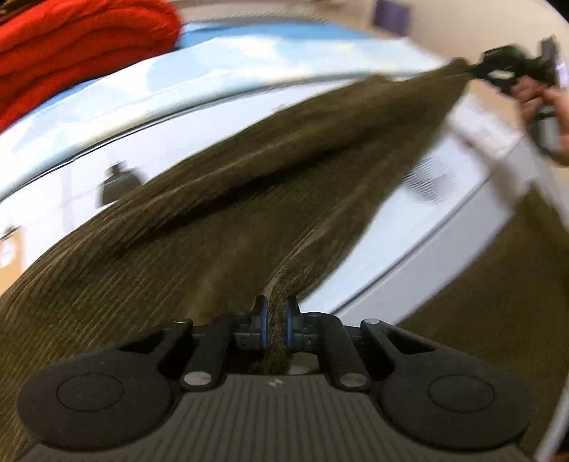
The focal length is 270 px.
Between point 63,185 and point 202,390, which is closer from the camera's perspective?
point 202,390

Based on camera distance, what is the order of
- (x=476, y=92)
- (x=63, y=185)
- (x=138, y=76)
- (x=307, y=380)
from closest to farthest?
(x=307, y=380)
(x=63, y=185)
(x=138, y=76)
(x=476, y=92)

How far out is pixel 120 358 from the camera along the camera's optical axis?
62 millimetres

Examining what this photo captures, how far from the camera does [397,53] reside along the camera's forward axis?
678 millimetres

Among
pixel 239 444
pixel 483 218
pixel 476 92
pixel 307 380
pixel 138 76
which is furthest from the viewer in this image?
pixel 476 92

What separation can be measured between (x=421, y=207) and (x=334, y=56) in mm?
509

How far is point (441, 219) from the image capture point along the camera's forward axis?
0.876ft

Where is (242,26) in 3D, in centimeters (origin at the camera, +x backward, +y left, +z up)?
(-67.9, 11.8, 71.7)

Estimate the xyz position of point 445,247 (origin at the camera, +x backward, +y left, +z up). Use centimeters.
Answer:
(-24.4, -18.1, -1.0)

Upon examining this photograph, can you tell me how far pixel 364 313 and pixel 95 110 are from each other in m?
0.49

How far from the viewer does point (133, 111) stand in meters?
0.32

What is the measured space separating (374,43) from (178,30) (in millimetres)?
668

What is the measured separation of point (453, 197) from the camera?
0.968ft

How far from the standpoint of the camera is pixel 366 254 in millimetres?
230

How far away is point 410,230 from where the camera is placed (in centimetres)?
25.2

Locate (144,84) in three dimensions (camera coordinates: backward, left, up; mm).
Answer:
(-384, 246, 284)

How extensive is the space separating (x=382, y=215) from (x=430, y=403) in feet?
0.77

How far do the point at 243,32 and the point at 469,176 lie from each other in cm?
71.1

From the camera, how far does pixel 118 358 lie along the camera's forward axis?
6.2cm

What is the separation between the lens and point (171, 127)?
0.32 meters

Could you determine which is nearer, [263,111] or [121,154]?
[121,154]

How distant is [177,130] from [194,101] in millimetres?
78

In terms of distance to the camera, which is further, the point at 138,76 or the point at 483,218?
the point at 138,76
